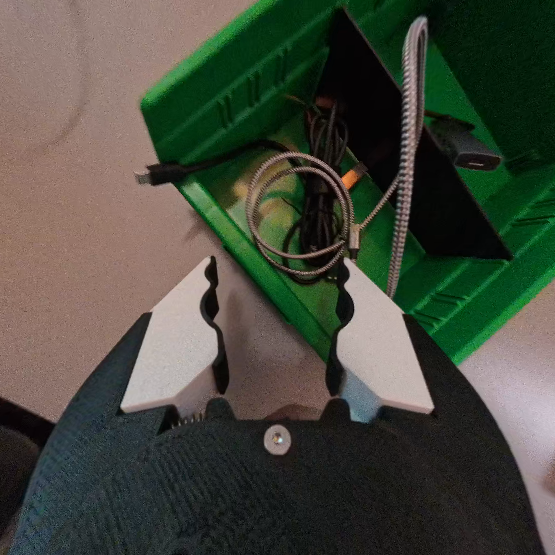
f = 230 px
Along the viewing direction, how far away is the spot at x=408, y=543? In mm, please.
38 mm
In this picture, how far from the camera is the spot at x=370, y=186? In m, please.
0.227 m
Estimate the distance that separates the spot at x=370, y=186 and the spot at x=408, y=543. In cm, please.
24.0 cm
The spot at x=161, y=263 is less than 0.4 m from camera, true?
Yes
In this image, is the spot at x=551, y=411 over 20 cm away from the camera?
Yes
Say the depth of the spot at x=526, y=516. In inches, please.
1.7 in
